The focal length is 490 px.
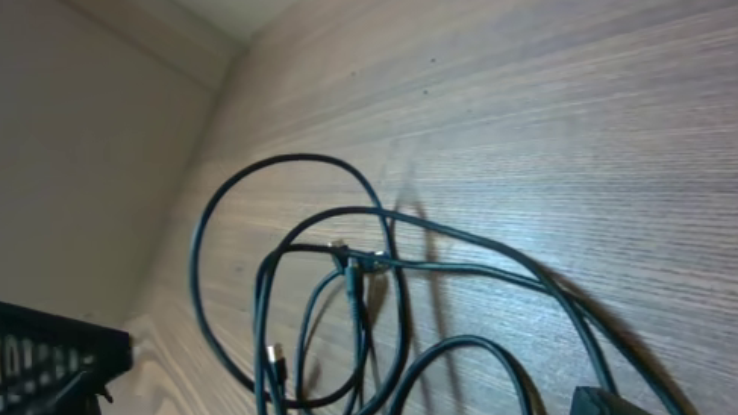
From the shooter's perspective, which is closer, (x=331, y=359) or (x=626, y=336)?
(x=626, y=336)

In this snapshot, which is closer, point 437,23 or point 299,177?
point 437,23

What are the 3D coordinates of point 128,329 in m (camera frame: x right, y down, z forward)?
(-0.423, 0.214, 0.828)

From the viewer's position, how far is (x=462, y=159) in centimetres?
36.3

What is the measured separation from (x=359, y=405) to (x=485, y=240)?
5.71 inches

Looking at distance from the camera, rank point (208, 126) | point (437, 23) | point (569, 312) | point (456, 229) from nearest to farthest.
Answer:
point (569, 312) → point (456, 229) → point (437, 23) → point (208, 126)

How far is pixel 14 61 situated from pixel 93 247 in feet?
1.083

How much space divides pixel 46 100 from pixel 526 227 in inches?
32.94

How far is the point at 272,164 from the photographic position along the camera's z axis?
624mm

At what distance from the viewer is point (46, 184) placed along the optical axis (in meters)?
0.800

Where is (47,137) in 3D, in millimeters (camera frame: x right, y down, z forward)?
(-544, -120, 803)

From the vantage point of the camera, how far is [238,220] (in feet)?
2.082

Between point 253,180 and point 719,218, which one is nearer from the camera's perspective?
point 719,218

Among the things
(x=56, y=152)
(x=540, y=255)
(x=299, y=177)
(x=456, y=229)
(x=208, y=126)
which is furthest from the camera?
(x=208, y=126)

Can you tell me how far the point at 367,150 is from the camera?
466mm

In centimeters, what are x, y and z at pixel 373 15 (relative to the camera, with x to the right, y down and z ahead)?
(0.4, -21.7, 56.8)

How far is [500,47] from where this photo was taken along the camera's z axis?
382 millimetres

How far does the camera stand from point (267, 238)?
552 millimetres

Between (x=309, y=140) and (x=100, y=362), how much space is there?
0.415m

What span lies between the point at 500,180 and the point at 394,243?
0.317 ft

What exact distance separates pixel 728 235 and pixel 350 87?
0.394m

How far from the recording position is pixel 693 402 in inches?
7.96

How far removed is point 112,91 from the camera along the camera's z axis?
861 mm
